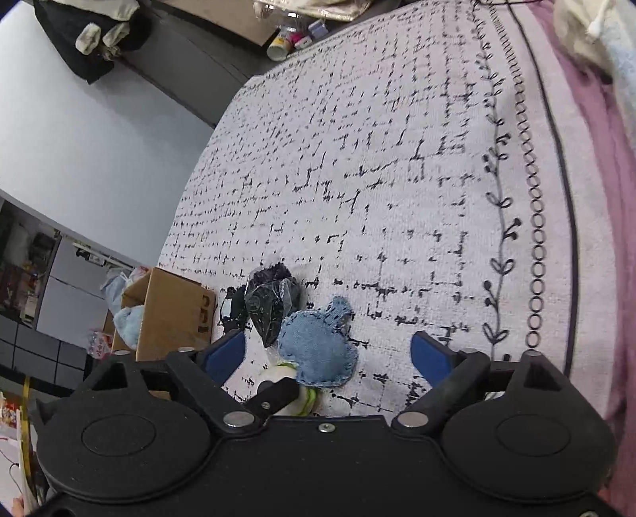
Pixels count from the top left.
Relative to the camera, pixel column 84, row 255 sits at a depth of 128 cm.
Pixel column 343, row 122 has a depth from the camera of 32 cm.
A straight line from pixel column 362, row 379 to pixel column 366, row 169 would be 18 cm long.
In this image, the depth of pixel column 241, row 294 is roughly 31 cm.
